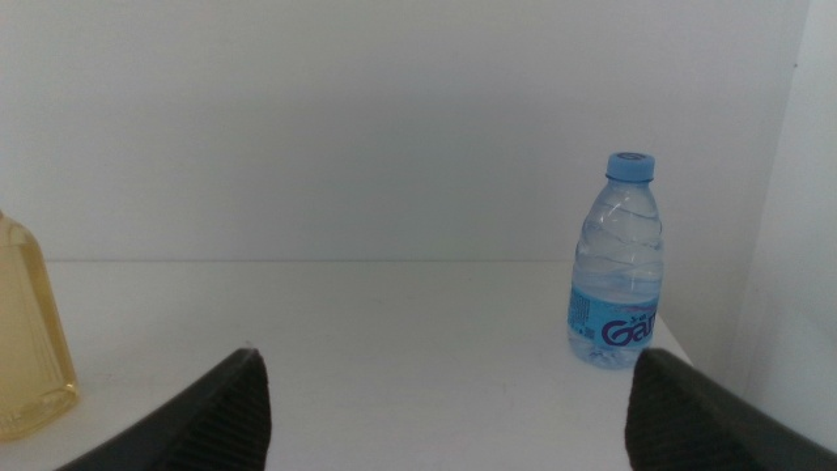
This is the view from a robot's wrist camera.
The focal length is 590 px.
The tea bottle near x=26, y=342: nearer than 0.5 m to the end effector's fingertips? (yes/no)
Yes
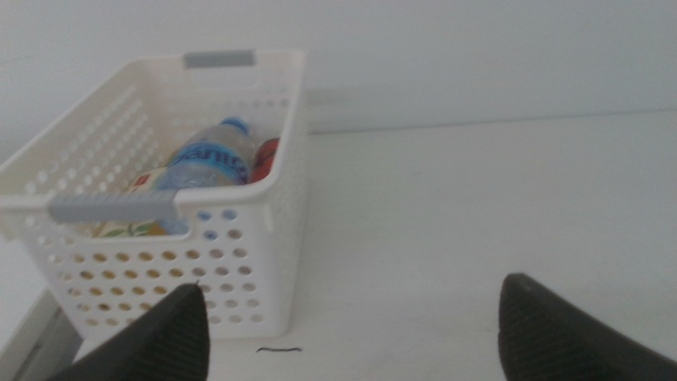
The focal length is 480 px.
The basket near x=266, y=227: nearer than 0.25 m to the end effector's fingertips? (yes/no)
Yes
